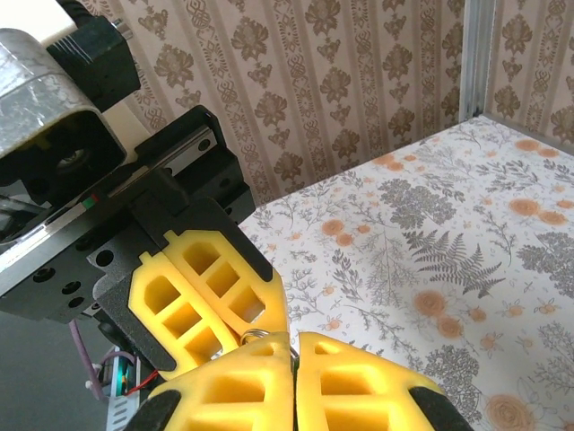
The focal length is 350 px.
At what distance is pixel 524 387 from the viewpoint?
14.36 inches

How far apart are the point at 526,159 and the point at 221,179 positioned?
26.13 inches

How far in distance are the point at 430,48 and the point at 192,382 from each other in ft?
2.727

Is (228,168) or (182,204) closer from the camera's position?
(182,204)

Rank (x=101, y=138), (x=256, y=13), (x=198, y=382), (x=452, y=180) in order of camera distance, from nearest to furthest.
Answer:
1. (x=198, y=382)
2. (x=101, y=138)
3. (x=256, y=13)
4. (x=452, y=180)

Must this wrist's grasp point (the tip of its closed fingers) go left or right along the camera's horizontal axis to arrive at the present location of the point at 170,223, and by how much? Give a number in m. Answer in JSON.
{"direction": "left", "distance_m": 0.044}

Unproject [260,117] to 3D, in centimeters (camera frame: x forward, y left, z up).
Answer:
(70.4, 5.8, 19.7)

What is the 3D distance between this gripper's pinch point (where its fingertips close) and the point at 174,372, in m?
0.048

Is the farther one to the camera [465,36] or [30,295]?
[465,36]

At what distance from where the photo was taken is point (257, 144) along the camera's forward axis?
734 millimetres

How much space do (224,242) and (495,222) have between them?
53.8 cm

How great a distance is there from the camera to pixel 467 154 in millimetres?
683

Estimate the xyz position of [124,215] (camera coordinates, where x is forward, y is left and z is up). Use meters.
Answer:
(0.126, 0.060, 0.000)

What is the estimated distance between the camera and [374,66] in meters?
0.718

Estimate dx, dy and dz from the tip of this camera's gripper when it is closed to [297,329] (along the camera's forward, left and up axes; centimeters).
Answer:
(39.3, -0.9, -12.4)

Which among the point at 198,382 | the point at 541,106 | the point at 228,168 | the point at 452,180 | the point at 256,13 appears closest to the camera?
the point at 198,382

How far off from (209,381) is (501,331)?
451 mm

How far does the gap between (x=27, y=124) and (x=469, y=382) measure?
1.470 feet

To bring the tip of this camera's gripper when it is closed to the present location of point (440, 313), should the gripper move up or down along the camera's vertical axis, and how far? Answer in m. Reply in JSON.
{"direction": "down", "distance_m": 0.092}

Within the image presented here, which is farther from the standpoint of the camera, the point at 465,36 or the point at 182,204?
the point at 465,36

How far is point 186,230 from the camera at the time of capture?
0.412ft

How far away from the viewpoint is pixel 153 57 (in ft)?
1.930

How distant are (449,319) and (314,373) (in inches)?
17.14

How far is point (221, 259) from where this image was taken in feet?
0.410

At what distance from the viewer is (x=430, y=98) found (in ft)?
2.630

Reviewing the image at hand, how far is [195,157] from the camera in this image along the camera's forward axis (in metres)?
0.152

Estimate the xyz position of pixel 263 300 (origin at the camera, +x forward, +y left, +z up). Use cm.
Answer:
(12.7, 1.0, -3.1)
